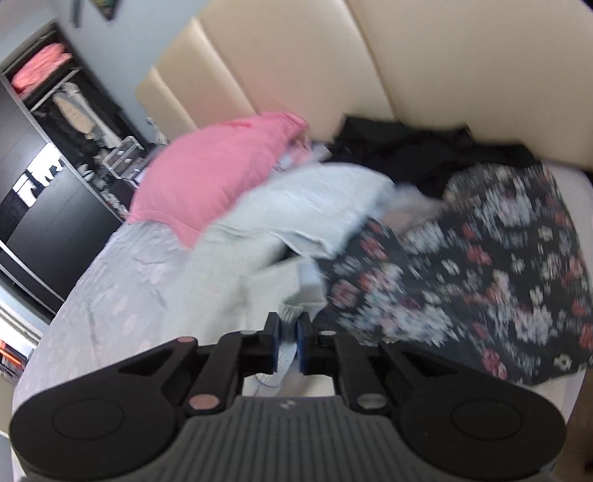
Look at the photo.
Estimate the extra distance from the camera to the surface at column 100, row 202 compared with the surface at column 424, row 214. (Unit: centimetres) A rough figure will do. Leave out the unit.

151

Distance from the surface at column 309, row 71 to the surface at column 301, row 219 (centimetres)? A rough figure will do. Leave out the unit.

48

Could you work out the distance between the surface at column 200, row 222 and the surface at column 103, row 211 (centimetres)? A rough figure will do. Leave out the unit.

190

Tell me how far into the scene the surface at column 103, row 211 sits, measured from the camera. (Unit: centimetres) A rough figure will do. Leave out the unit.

199

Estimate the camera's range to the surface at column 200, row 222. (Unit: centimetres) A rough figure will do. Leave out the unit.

68

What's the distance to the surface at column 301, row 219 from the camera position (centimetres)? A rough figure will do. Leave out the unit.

31

